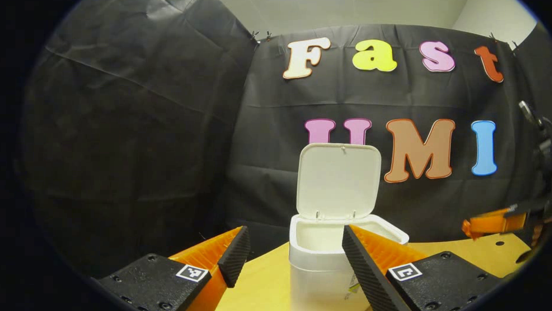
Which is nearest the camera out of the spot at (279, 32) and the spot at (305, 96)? The spot at (305, 96)
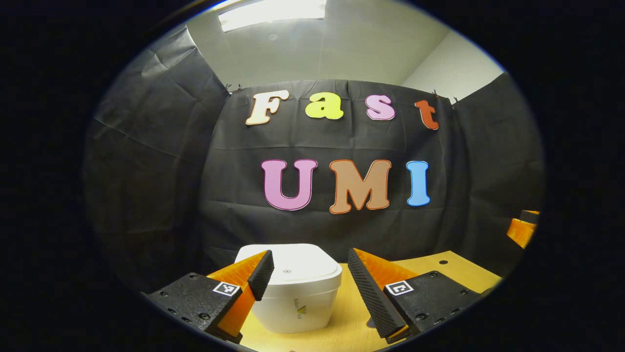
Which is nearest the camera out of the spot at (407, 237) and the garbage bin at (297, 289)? The garbage bin at (297, 289)
